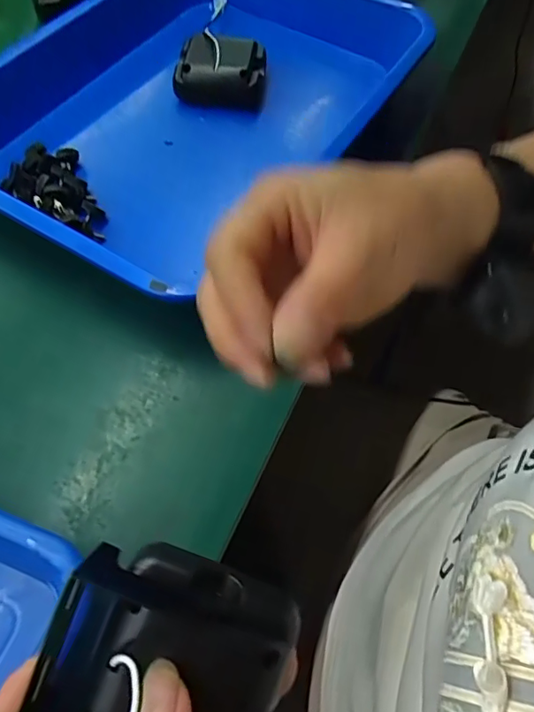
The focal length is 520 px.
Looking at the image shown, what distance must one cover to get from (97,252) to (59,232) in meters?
0.03

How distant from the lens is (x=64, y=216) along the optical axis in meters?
0.36

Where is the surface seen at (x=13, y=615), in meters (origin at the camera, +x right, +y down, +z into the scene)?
(-0.120, 0.123, 0.245)

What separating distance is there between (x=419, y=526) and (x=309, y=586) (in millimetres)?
171

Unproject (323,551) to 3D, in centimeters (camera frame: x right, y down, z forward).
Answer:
(5.3, 18.6, 49.3)

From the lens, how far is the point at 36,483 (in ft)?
0.92

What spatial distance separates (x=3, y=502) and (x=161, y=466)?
0.08m

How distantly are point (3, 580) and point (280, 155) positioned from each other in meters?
0.49

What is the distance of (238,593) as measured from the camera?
0.18 meters

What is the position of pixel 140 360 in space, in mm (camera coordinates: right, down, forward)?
(-78, 3, 320)

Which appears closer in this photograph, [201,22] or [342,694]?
[342,694]

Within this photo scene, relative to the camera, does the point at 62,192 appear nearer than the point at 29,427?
No

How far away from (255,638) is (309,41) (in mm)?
510

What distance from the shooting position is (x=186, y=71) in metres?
0.41

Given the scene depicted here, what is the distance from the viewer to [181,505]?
279 mm

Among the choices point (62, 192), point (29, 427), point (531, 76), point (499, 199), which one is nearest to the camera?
point (499, 199)

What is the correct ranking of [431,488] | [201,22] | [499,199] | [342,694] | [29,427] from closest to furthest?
[499,199], [29,427], [342,694], [431,488], [201,22]

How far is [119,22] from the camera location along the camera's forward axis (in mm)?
514

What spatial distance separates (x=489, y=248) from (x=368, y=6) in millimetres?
326

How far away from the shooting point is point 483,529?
8.95 inches

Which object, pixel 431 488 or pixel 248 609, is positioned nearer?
pixel 248 609

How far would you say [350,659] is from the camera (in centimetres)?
33.2

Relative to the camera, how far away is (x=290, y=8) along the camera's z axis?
49.3 cm
